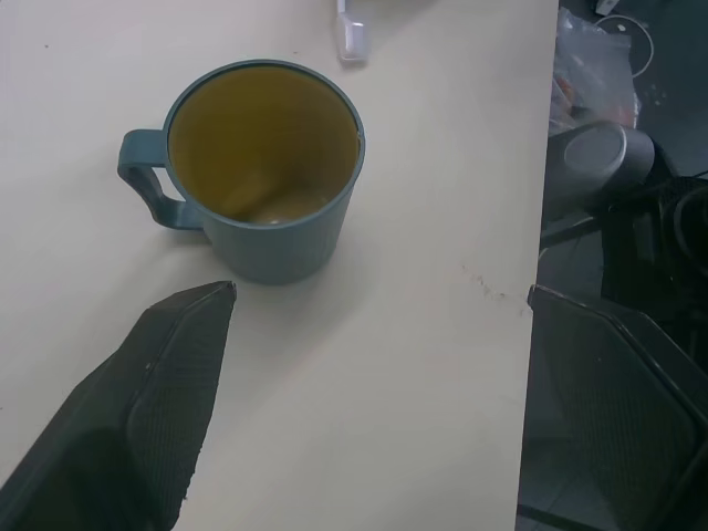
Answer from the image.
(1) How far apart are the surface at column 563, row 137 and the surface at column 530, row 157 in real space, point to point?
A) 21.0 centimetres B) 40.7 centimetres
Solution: A
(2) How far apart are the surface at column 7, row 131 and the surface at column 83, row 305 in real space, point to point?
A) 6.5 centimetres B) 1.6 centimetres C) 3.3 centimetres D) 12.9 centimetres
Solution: D
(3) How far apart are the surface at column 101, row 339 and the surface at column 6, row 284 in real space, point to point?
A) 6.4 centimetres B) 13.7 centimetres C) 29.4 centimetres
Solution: A
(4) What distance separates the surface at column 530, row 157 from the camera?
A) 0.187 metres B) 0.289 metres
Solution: B
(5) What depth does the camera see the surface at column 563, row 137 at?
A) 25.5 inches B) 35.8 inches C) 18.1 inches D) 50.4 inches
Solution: C
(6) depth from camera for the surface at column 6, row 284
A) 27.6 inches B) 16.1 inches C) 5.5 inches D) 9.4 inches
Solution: D
